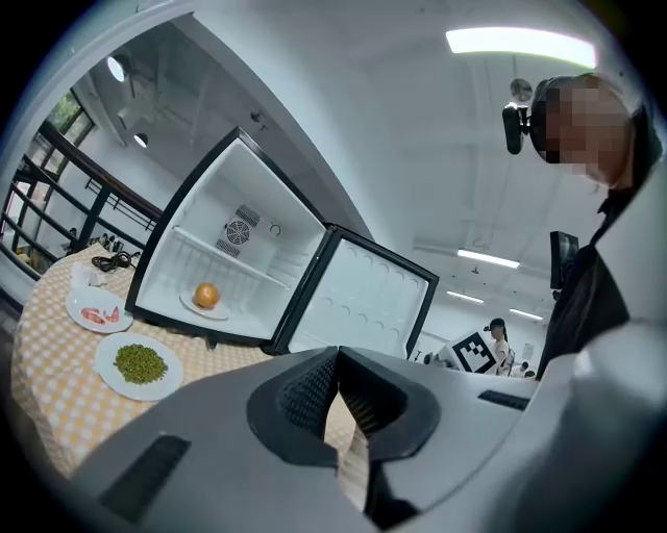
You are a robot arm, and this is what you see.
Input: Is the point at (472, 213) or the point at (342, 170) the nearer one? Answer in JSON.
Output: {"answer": "point at (342, 170)"}
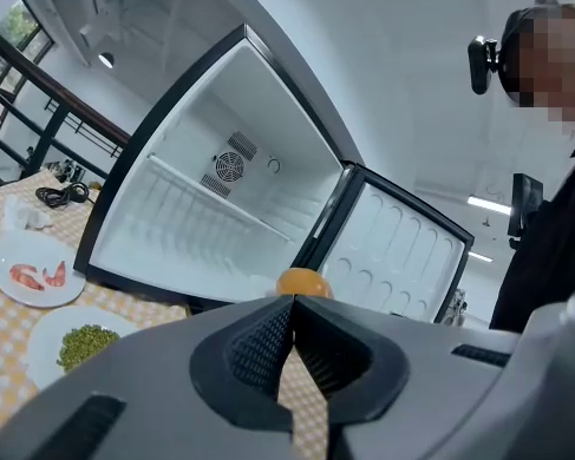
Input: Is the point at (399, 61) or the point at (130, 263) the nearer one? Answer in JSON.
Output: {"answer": "point at (130, 263)"}
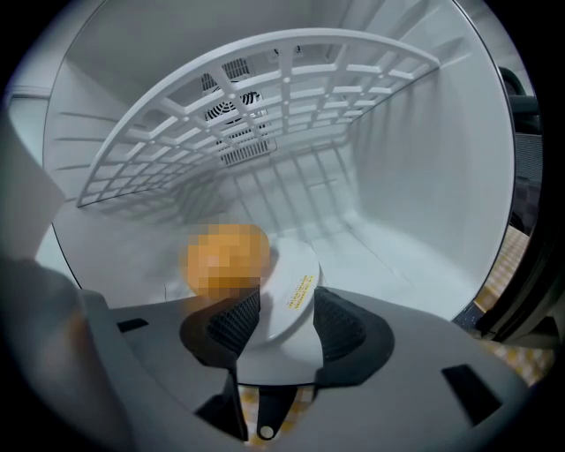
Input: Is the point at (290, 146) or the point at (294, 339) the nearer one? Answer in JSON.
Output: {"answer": "point at (294, 339)"}
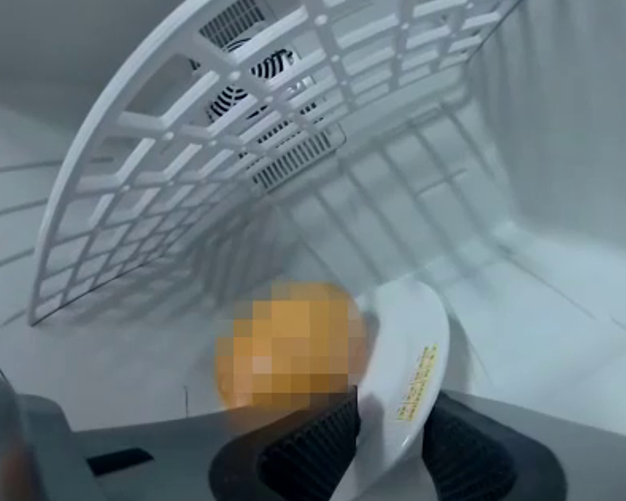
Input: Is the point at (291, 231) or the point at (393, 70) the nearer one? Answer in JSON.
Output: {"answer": "point at (393, 70)"}
